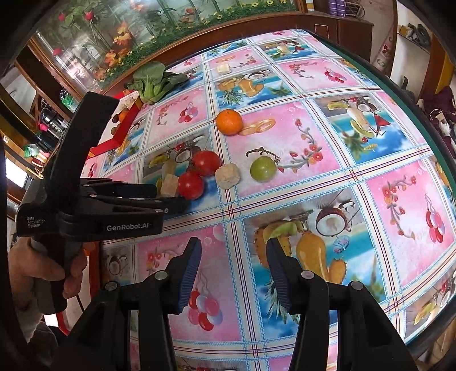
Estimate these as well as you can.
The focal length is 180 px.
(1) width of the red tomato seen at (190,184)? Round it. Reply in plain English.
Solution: roughly 1 in
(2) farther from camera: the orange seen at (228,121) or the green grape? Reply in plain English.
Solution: The orange is further.
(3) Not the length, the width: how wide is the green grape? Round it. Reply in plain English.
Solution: It measures about 1 in.
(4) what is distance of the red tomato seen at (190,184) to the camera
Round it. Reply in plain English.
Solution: 7 in from the camera.
